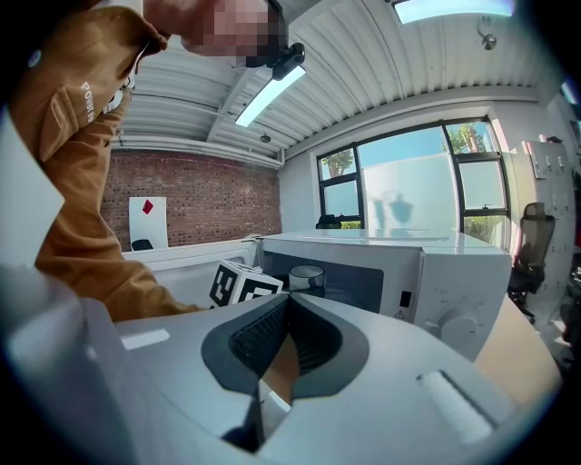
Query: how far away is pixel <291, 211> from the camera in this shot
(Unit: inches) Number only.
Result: 133.4
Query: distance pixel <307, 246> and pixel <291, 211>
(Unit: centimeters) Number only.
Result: 318.2
